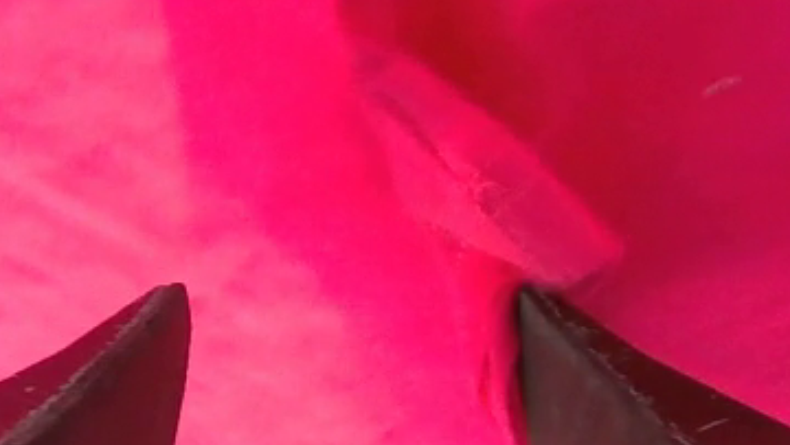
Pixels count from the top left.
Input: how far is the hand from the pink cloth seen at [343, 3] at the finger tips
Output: 5.1 cm
